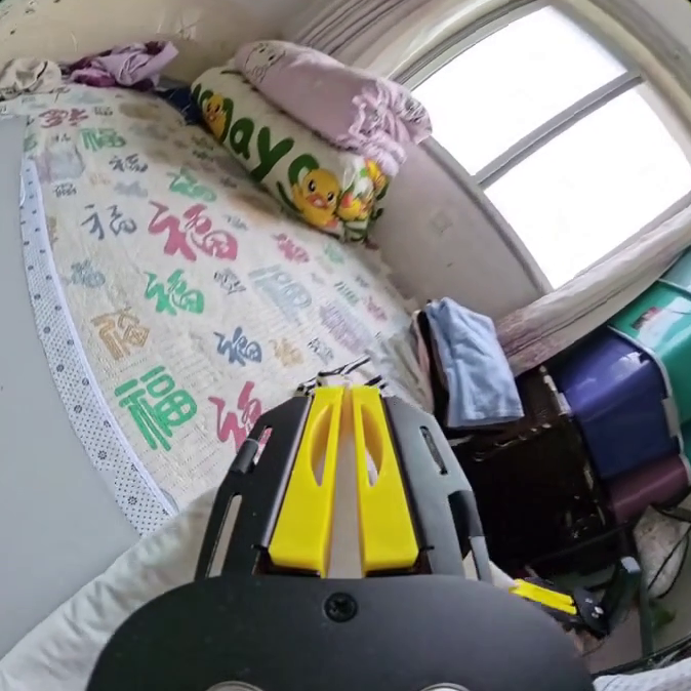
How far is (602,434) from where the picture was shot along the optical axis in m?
0.78

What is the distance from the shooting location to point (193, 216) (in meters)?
0.69

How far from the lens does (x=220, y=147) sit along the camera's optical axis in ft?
3.54

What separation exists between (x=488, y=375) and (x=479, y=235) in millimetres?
917

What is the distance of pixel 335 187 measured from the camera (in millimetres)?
993

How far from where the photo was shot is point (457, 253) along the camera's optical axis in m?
1.48

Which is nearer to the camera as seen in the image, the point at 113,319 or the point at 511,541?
the point at 113,319

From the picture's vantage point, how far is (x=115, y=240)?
0.47 m

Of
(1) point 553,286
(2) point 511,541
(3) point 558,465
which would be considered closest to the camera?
(3) point 558,465

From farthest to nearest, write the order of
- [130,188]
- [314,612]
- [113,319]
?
[130,188] → [113,319] → [314,612]

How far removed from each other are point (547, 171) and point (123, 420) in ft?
7.16

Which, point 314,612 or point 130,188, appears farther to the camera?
point 130,188

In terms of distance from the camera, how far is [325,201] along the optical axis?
104.0cm

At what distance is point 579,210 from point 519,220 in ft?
1.36

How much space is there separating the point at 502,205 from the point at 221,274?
1.65 m

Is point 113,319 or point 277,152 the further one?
point 277,152

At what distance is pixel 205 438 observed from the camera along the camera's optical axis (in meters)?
0.41

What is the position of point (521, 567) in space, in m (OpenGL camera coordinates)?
(0.785, -0.949, -0.868)

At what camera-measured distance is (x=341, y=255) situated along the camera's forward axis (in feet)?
4.13

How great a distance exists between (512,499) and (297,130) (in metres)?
1.69

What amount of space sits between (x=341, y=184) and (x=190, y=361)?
86.0 centimetres

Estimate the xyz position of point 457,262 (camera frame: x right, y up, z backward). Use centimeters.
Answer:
(61.0, 46.3, -148.5)

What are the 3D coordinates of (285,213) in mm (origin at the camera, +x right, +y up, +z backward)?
(-244, 545, -1113)
